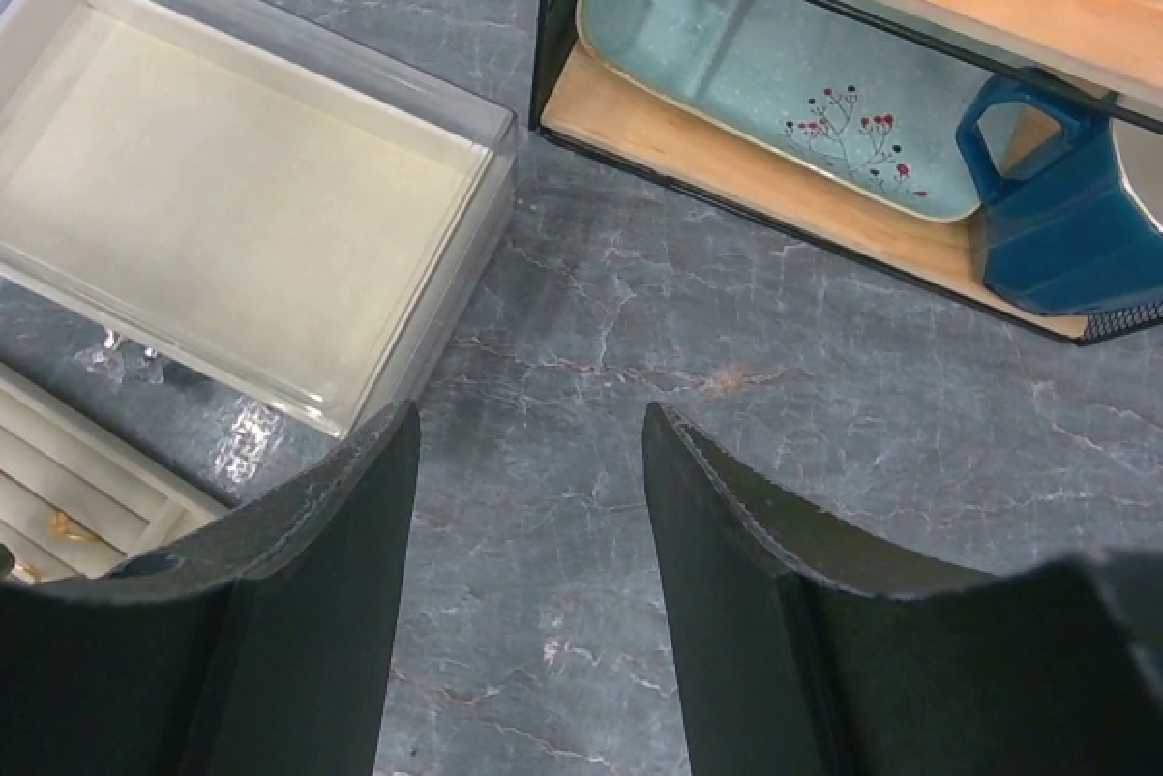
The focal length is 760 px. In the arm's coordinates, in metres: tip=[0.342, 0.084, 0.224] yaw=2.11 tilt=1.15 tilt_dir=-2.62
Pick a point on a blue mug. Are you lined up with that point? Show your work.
Blue mug: pixel (1071, 244)
Going straight down, the gripper lands at: (519, 485)
Offset right in the image ≈ 0.215 m
Offset up in the image ≈ 0.085 m
Image right, in the arm's axes = (cos(yaw), sin(yaw)) = (cos(2.11), sin(2.11)) = (-0.513, 0.858)
Image up, in the arm's axes = (-sin(yaw), cos(yaw)) = (-0.858, -0.513)
Move = offset right × image right + offset up × image up = 0.215 × (-0.513, 0.858) + 0.085 × (-0.858, -0.513) = (-0.183, 0.141) m
Target = tip + move = (0.342, 0.084) + (-0.183, 0.141) = (0.159, 0.225) m
Length of the move = √((-0.183)² + 0.141²) = 0.231 m
Lined up (within 0.02 m)? 0.231 ≥ 0.02, so no
